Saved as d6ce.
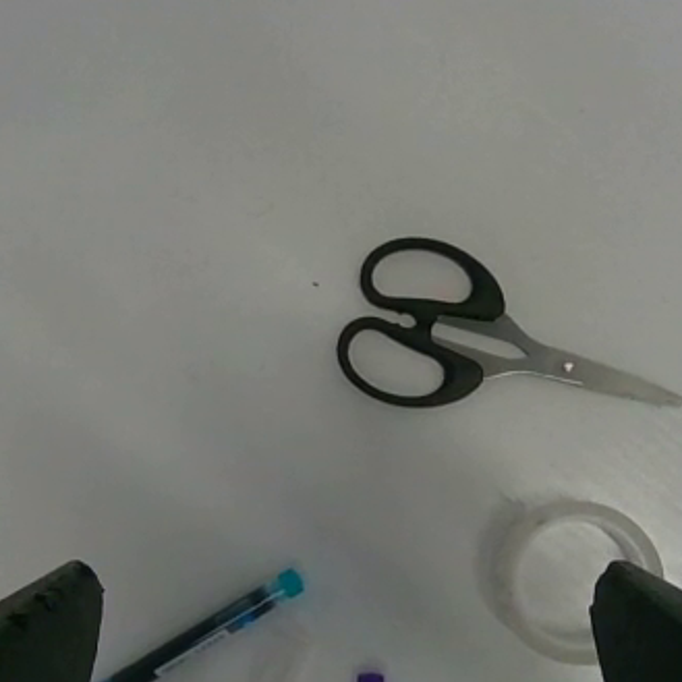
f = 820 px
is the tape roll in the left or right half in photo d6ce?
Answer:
right
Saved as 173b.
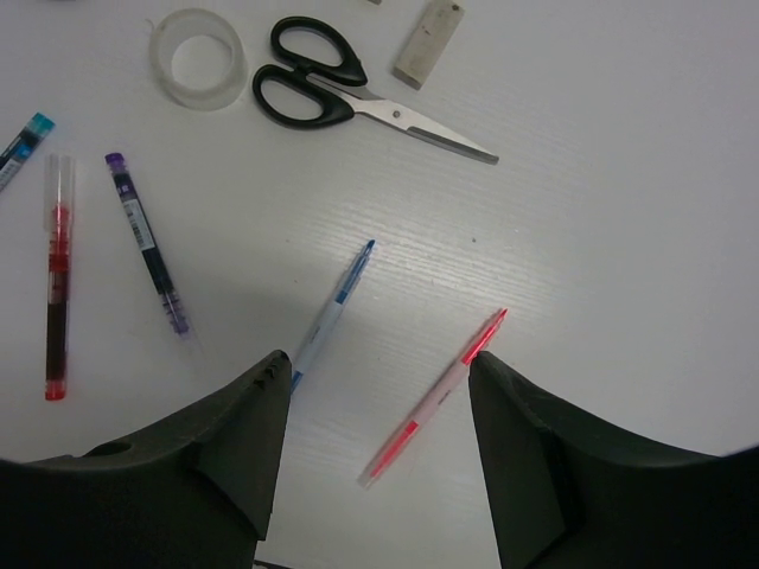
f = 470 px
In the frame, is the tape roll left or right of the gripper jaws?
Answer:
left
